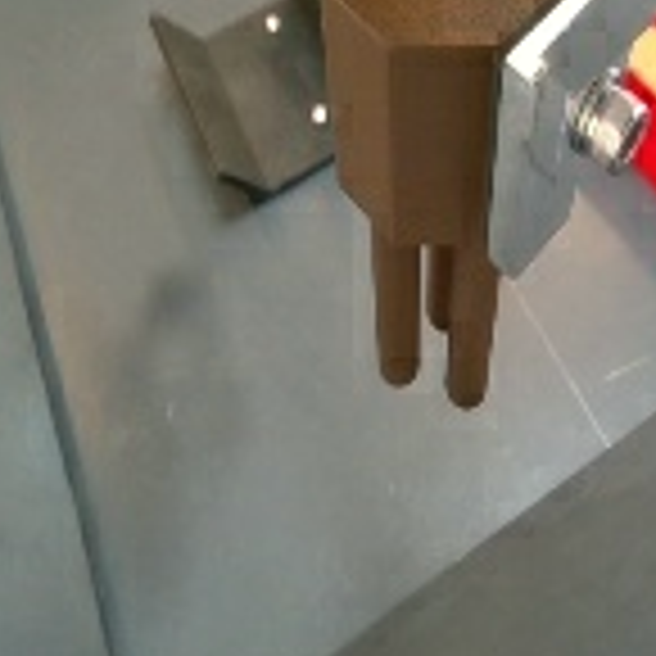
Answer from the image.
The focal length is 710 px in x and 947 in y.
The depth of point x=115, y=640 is 0.356 meters.
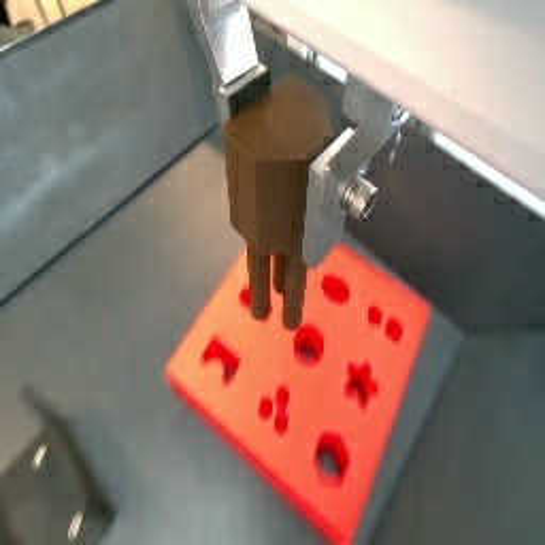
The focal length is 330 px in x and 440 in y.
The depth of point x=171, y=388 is 0.414 meters.
